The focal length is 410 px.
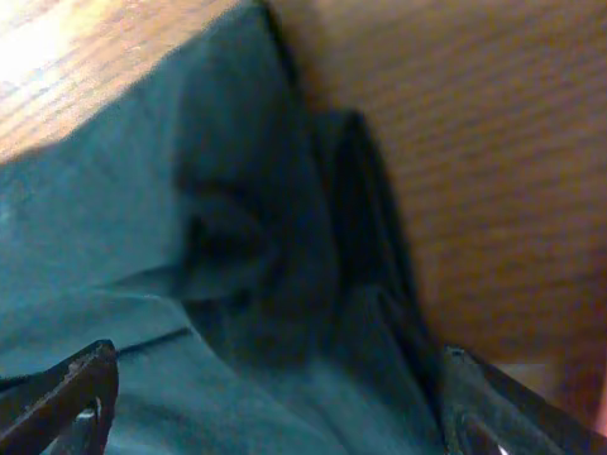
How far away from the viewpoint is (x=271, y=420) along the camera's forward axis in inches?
4.64

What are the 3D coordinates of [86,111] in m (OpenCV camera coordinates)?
(-0.072, -0.038, 0.131)

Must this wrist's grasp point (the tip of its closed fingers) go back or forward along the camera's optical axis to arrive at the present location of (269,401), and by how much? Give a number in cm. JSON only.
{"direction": "forward", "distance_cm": 2.2}

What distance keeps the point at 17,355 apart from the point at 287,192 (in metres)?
0.14

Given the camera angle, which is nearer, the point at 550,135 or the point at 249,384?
the point at 550,135

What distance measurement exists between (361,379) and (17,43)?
0.16 meters

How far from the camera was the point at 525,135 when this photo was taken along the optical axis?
3.40 inches

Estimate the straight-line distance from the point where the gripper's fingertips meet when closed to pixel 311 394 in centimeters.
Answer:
2.0

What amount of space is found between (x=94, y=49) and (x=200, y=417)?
12.1 centimetres

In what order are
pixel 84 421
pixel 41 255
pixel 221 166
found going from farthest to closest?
pixel 41 255
pixel 221 166
pixel 84 421

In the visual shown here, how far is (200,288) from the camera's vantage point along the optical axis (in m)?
0.12

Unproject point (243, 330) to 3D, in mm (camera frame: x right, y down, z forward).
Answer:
(-17, 29, 114)

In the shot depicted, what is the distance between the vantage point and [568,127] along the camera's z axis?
8.4cm

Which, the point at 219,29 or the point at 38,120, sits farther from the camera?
the point at 38,120

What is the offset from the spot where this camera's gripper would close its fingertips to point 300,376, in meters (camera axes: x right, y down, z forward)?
(0.005, 0.005, 0.014)

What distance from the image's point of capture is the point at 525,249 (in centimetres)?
8.9

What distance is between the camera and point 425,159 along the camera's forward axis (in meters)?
0.09

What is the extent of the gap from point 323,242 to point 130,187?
0.06 meters

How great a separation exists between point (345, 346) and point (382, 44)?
0.07 meters

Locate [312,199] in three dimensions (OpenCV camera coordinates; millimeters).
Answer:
(2, -7, 103)

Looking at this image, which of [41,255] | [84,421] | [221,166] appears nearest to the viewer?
[84,421]

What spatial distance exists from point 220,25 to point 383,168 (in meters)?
0.06

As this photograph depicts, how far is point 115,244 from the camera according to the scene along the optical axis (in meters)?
0.12

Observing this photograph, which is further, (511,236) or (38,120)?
(38,120)

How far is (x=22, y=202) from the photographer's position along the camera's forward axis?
12.5 cm

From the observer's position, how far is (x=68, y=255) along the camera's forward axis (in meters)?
0.13

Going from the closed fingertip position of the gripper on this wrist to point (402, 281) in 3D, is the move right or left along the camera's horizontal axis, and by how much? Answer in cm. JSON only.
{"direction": "right", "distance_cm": 3.0}
